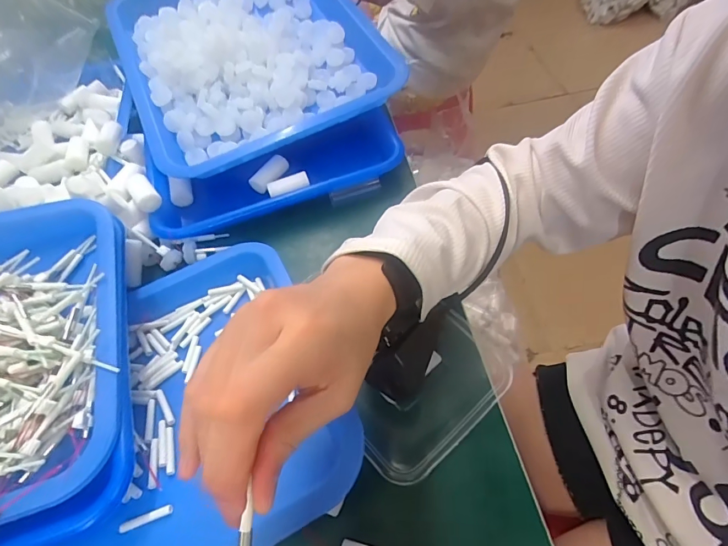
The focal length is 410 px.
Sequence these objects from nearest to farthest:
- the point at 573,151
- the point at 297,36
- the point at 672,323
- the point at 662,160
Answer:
1. the point at 662,160
2. the point at 573,151
3. the point at 672,323
4. the point at 297,36

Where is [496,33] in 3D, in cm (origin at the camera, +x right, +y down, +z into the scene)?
(28.6, -51.8, 87.8)

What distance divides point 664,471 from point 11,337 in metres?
0.519

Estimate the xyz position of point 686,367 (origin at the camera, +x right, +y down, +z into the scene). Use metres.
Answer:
(0.260, 0.076, 0.327)

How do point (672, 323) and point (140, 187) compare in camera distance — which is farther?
point (140, 187)

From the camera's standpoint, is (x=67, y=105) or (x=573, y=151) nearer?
(x=573, y=151)

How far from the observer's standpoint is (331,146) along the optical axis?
419 millimetres

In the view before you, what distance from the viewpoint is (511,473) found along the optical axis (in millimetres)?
261

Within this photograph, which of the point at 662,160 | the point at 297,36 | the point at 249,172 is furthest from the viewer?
the point at 297,36

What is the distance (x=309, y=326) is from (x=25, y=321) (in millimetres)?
229

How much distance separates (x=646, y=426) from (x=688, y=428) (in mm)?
50

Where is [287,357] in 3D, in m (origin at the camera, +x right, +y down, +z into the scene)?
(-0.028, 0.031, 0.148)

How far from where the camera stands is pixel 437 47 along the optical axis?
2.757 ft

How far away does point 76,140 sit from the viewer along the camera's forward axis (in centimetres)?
45.4

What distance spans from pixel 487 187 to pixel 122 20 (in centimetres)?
47.5

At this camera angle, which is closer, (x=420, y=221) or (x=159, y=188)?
(x=420, y=221)

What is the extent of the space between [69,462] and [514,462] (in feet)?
0.877

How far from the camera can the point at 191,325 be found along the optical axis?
325 millimetres

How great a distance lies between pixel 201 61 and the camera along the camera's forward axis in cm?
42.5

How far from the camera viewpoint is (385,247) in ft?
0.764

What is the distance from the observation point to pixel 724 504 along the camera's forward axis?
12.71 inches

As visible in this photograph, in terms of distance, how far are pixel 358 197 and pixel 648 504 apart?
15.38 inches

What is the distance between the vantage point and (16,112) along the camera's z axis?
1.659 feet
